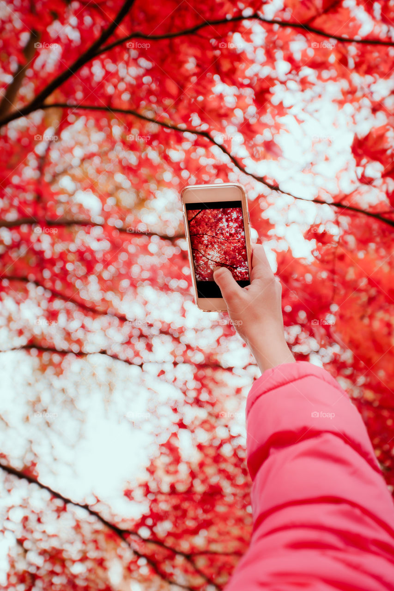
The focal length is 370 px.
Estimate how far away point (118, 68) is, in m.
0.48
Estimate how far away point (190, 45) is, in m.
0.46
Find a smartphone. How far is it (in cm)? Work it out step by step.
Position in the image: (216, 238)
Endpoints: (217, 183), (217, 310)
Span in the image = 310 - 183 = 127 px
Real span: about 14.0 cm
Depth = focal length * real span / span in the image = 370 * 14.0 / 127 = 40.8 cm
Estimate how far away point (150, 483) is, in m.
0.51
